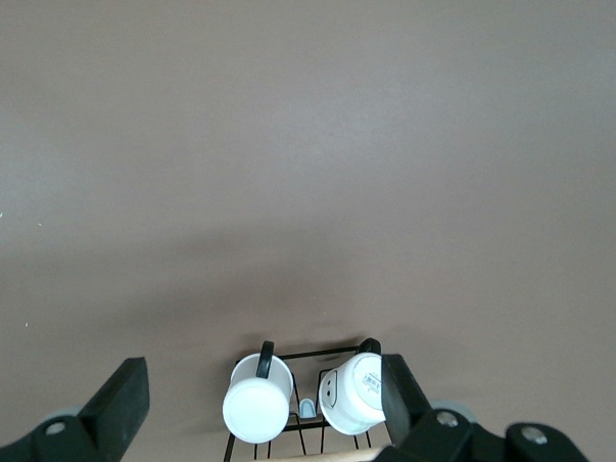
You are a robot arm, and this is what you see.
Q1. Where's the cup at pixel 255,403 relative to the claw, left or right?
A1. Hmm, left.

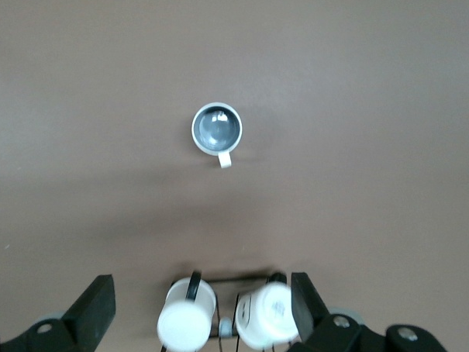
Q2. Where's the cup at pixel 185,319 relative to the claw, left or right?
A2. Hmm, left.

